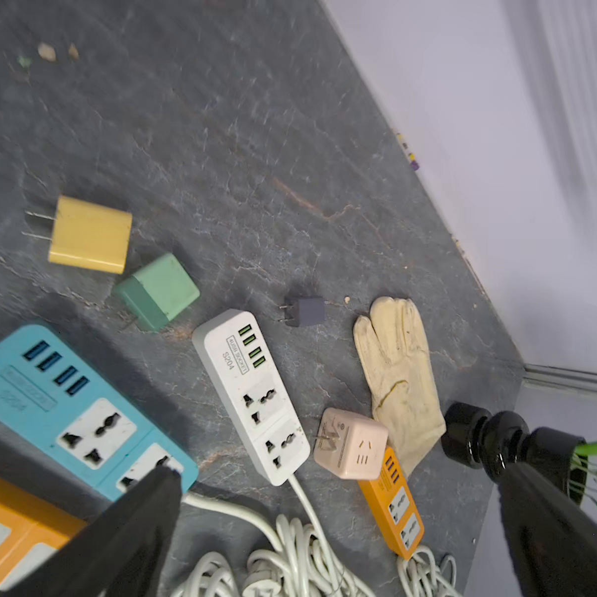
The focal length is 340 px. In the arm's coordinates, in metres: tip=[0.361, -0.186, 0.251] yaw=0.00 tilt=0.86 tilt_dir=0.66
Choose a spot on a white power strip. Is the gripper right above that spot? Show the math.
White power strip: pixel (252, 392)
Spot straight below the gripper: (133, 366)
Gap right in the image ≈ 0.087 m
Gap up in the image ≈ -0.028 m
Image right, in the arm's axes = (cos(yaw), sin(yaw)) = (cos(0.00), sin(0.00)) = (1.000, 0.000)
Image up, in the arm's axes = (-sin(yaw), cos(yaw)) = (0.000, 1.000)
Move = gap right × image right + gap up × image up = 0.087 × (1.000, 0.000) + (-0.028) × (0.000, 1.000) = (0.087, -0.028) m
New position = tip + move = (0.361, -0.186) + (0.087, -0.028) = (0.448, -0.214) m
Length of the move = √(0.087² + (-0.028)²) = 0.091 m
Lined up (within 0.02 m)? 0.091 ≥ 0.02, so no
